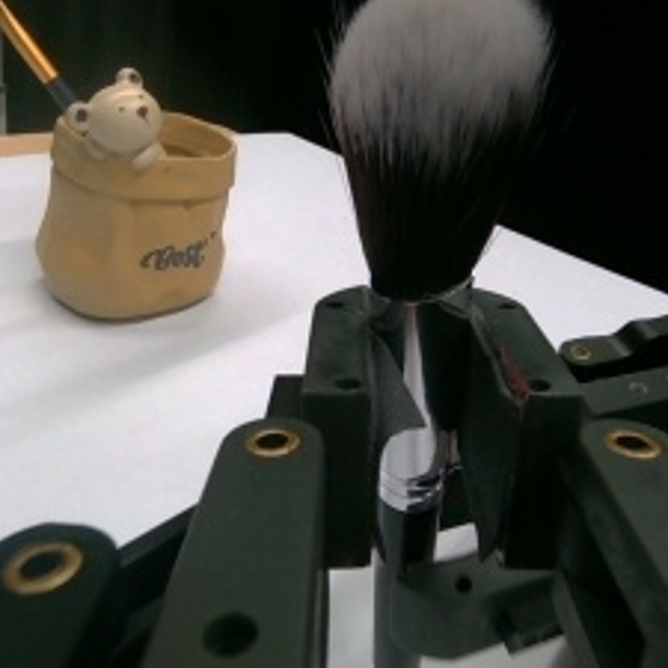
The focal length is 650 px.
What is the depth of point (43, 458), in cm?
21.2
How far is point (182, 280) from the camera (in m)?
0.293
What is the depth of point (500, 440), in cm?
8.1
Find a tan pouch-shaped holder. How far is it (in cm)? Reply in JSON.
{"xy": [129, 238], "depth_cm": 26.6}
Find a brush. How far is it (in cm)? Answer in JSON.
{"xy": [440, 66], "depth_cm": 7.8}
